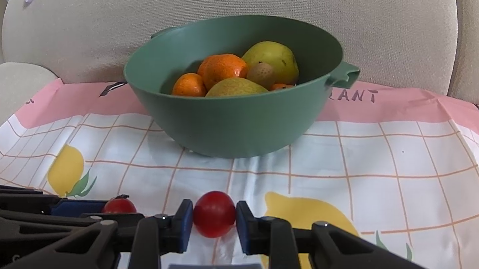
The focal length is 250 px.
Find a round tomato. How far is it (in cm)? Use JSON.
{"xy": [214, 217], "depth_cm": 14.1}
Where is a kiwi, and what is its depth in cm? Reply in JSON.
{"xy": [260, 72], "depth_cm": 20.8}
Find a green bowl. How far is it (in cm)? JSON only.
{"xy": [235, 130], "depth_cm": 16.4}
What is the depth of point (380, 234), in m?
0.14
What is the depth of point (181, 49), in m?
0.28
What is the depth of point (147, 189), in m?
0.20
